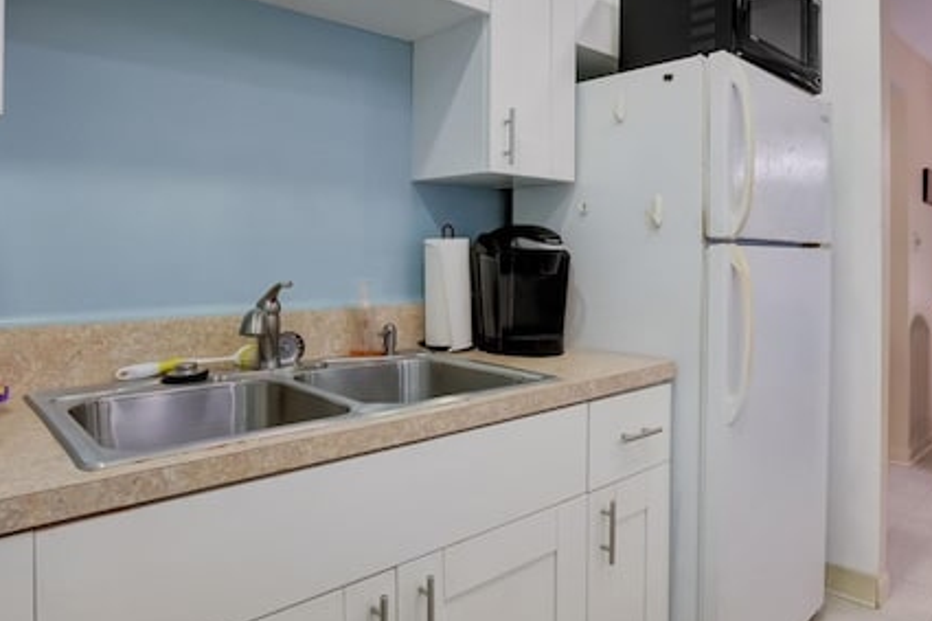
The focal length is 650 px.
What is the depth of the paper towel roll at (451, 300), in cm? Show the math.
Edge pixels: (446, 236), (448, 350)
Real span ~ 31.9 cm
Apparent span = sqrt((448 - 446)**2 + (350 - 236)**2) = 114 px
Depth = focal length * real span / apparent span = 650 * 31.9 / 114 = 181.9 cm
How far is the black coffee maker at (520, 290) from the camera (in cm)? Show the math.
Edge pixels: (521, 224), (521, 355)
Real span ~ 35.8 cm
Apparent span = 355 - 224 = 131 px
Depth = focal length * real span / apparent span = 650 * 35.8 / 131 = 177.6 cm
